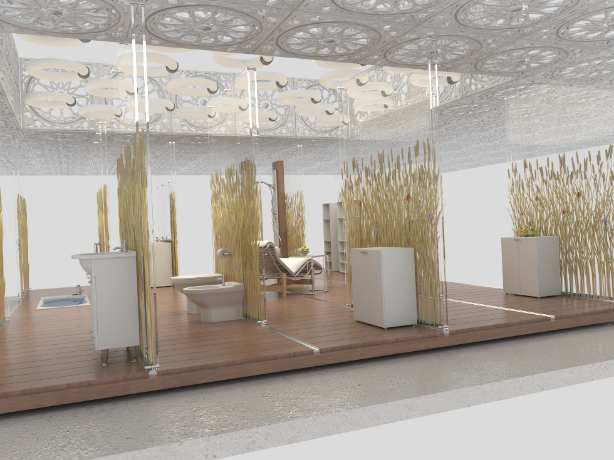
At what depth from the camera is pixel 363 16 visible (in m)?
4.87

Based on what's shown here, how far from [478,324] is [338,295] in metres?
2.90

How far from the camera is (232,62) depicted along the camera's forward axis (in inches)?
271

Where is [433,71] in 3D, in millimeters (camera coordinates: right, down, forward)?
(1127, -1414, 4920)

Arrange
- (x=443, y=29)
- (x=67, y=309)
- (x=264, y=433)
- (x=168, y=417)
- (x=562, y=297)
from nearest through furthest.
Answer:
(x=264, y=433) → (x=168, y=417) → (x=443, y=29) → (x=562, y=297) → (x=67, y=309)

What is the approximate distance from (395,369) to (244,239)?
7.60 ft

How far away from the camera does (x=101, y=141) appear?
7.94m

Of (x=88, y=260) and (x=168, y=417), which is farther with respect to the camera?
(x=88, y=260)

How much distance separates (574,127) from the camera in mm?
6465

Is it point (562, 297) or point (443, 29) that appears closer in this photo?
point (443, 29)

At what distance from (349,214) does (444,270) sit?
1709 mm

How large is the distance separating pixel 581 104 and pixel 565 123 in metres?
0.29

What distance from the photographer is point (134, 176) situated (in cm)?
407

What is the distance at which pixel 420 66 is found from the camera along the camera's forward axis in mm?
4989

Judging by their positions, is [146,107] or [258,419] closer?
[258,419]

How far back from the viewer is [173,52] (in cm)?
625

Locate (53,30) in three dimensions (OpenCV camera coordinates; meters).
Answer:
(-2.23, -1.76, 4.90)

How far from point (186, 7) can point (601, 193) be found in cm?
478

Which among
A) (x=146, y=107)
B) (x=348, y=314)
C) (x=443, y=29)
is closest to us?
(x=146, y=107)

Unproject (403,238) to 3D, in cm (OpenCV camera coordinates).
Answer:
(93, 8, 535)

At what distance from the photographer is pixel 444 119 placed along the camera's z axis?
9961 millimetres

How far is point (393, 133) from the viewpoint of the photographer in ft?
17.8

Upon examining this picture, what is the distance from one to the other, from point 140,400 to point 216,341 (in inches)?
45.4
